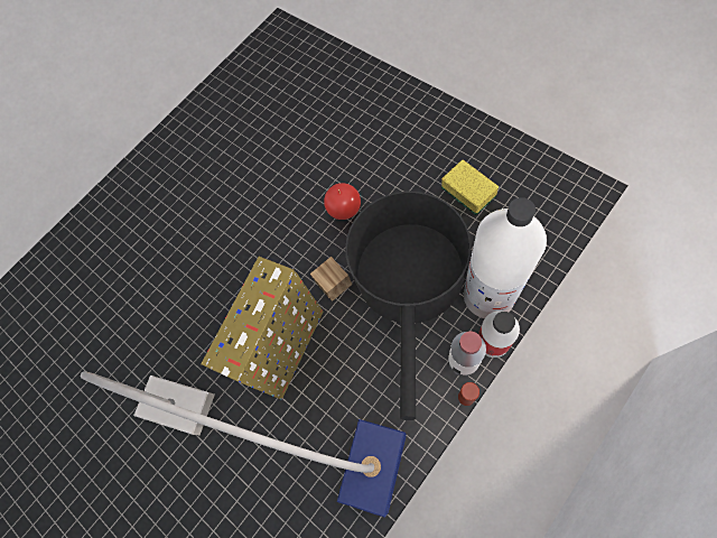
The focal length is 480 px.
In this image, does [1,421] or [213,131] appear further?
[213,131]

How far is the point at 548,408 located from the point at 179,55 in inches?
78.20

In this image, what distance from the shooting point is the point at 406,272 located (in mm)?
867

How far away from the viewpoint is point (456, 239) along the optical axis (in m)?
0.84

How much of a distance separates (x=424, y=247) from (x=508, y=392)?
2.358 feet

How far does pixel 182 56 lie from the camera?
2064 millimetres

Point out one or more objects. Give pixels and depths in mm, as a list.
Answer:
- bottle (499, 333): 700 mm
- box (266, 330): 653 mm
- cube (331, 278): 834 mm
- sponge (469, 187): 879 mm

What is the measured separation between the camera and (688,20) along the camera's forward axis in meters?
1.79

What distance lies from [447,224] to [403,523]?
89.9 cm

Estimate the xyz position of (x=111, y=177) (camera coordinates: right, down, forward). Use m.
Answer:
(-0.536, -0.198, 1.041)

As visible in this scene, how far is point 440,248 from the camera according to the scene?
0.88 meters

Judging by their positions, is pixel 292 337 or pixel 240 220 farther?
pixel 240 220

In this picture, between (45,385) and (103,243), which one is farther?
(103,243)

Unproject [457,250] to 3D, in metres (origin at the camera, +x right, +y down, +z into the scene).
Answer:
(0.179, -0.033, 0.864)

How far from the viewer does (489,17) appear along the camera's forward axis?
6.302ft

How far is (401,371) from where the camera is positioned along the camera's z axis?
68.0 centimetres

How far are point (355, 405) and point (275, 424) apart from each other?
0.14m

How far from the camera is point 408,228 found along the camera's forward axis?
0.90m
